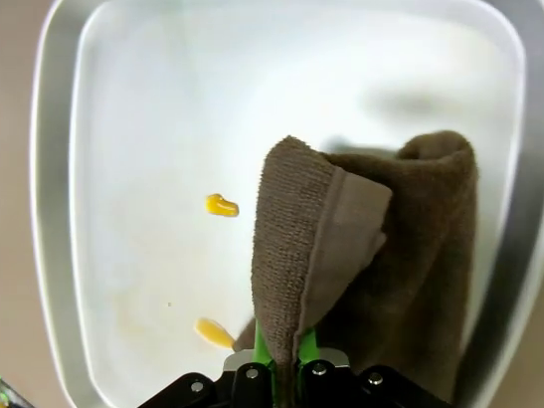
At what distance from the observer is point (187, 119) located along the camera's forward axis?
20.4cm

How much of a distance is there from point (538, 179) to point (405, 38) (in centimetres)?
8.7

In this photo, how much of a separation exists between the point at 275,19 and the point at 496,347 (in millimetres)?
198

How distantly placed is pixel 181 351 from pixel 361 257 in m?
0.183

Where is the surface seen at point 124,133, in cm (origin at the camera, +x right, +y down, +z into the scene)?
(-9.6, -4.7, 22.3)

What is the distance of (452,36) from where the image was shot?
137 millimetres

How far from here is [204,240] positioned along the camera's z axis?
0.708ft

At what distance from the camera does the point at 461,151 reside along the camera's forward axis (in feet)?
0.421

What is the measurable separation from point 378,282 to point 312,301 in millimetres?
32

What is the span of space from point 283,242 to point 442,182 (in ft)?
0.206

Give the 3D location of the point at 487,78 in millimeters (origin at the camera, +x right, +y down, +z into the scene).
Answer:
(95, -56, 134)

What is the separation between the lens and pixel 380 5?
5.79 inches

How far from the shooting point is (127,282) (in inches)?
9.66

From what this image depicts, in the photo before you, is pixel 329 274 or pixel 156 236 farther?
pixel 156 236

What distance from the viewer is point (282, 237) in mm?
111

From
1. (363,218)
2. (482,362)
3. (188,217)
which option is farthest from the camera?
(188,217)

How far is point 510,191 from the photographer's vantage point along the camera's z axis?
0.138 metres

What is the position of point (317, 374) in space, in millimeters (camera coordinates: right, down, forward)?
(14, 49, 97)

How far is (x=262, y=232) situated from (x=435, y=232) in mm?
68

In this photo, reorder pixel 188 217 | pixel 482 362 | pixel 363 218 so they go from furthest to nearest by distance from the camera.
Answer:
pixel 188 217
pixel 482 362
pixel 363 218

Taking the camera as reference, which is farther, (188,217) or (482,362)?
(188,217)

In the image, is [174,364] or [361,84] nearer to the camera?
[361,84]

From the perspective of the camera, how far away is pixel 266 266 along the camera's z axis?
0.373ft
